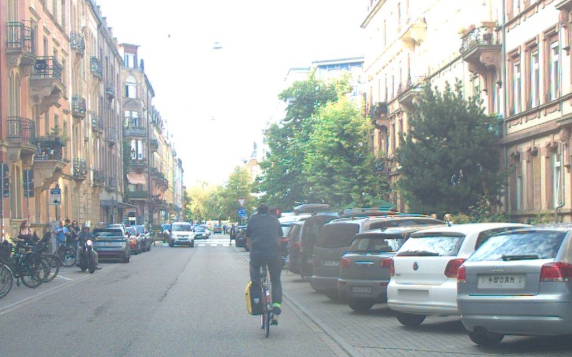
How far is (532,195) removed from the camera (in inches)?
1369

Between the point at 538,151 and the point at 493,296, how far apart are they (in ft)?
82.2

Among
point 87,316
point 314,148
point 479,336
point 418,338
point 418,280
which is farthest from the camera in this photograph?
point 314,148

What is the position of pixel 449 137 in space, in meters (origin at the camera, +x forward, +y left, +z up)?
(36.37, -6.45, 1.52)

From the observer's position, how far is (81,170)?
54248mm

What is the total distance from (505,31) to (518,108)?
3110mm

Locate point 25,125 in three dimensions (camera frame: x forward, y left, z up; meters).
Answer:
(37.65, 11.03, 2.16)

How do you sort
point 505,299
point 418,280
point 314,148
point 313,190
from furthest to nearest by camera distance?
point 313,190 → point 314,148 → point 418,280 → point 505,299

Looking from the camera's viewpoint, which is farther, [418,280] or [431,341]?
[418,280]

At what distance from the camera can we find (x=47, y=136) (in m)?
44.4

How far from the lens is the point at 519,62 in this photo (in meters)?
36.5

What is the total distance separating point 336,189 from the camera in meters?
56.8

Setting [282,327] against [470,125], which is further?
[470,125]

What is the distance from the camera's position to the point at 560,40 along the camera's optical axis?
3219 cm

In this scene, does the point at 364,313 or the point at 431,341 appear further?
the point at 364,313

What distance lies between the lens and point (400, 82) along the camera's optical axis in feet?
190

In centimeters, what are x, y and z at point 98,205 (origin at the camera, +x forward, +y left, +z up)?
(6350, 1333, -180)

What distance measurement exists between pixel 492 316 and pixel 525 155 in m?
25.8

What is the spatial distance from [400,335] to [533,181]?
2346 cm

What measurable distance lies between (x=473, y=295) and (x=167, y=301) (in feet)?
29.9

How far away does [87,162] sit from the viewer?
5783cm

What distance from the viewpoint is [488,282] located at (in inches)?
419

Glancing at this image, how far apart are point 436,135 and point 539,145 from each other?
14.0ft
